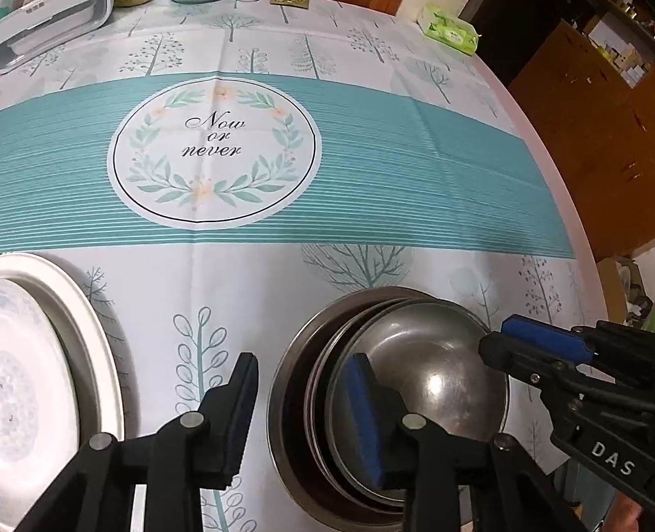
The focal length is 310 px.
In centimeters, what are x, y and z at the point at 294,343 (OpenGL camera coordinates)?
(-1.7, -4.0, -15.7)

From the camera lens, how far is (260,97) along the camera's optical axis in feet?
0.967

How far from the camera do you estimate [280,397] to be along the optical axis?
0.469 ft

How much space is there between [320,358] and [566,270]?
1.298 feet

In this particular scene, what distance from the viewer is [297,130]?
0.287m

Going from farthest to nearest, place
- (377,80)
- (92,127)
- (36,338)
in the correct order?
1. (377,80)
2. (92,127)
3. (36,338)

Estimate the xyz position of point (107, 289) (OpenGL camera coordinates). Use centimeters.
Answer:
(-15.6, -1.5, -18.1)

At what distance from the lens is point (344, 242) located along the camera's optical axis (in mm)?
250

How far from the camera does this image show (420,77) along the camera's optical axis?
0.415 meters

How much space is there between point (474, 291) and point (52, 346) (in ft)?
1.141

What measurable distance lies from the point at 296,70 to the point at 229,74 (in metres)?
0.084

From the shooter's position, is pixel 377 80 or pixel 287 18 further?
pixel 287 18

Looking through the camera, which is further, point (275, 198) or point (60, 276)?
point (275, 198)

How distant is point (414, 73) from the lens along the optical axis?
41.5cm

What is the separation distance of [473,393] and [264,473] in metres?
0.140

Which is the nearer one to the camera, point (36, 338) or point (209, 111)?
point (36, 338)

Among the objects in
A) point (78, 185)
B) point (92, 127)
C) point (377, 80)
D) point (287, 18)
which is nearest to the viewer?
point (78, 185)

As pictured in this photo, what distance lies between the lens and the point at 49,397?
0.135m

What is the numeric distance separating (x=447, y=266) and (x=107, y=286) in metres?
0.283

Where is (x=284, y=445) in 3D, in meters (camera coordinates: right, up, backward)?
(-0.020, -0.088, -0.134)

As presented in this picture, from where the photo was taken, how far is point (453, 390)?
152mm

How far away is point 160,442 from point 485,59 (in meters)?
2.691

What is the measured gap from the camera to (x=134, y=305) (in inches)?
7.23
